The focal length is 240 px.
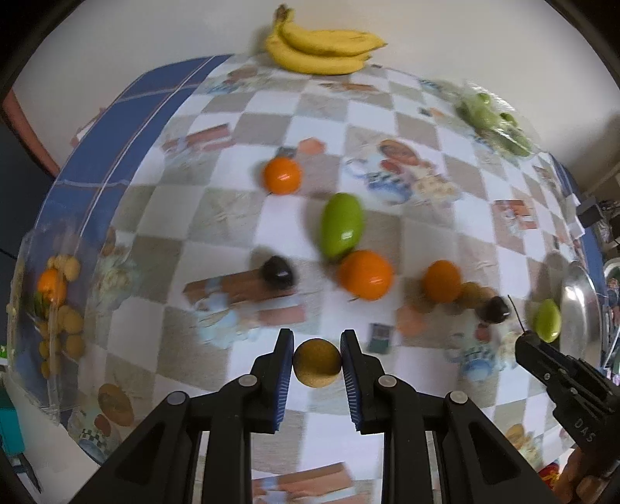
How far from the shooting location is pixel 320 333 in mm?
182

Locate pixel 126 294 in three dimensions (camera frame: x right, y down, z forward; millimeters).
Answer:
(-179, 21, 176)

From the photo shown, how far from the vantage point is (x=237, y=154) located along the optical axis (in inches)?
8.99

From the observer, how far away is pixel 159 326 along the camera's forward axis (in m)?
0.17

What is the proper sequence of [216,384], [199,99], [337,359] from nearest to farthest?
1. [337,359]
2. [216,384]
3. [199,99]

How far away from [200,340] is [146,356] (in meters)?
0.06

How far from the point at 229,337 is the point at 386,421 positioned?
14.5 centimetres

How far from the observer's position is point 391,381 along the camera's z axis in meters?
0.07

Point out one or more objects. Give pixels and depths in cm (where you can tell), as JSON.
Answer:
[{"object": "small round tan fruit", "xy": [317, 368], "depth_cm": 11.1}, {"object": "green mango", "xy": [341, 226], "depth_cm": 17.8}, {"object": "clear box", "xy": [58, 310]}]

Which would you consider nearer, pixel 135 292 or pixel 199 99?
pixel 135 292

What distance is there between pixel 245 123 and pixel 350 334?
27.0cm

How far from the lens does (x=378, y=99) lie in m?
0.28

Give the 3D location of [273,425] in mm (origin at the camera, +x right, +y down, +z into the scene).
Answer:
(-12, 47, 62)

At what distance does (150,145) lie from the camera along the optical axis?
23.0cm

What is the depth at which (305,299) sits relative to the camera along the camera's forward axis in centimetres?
19.0

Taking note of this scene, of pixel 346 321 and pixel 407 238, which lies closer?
pixel 346 321

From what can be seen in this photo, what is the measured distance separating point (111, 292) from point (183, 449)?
21.5cm

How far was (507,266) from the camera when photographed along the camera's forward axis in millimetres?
218
